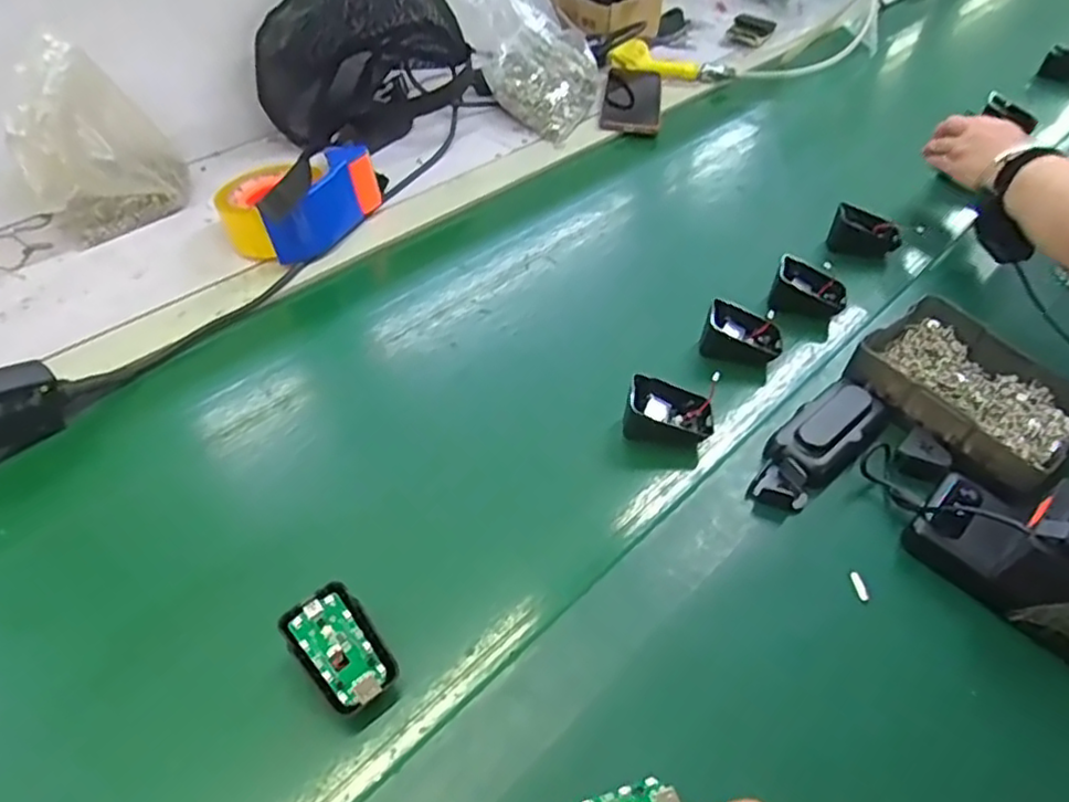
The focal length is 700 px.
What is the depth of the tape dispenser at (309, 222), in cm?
70.7
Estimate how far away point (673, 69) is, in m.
0.985
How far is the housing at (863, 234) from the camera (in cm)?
73.3
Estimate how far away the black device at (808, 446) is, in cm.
53.4
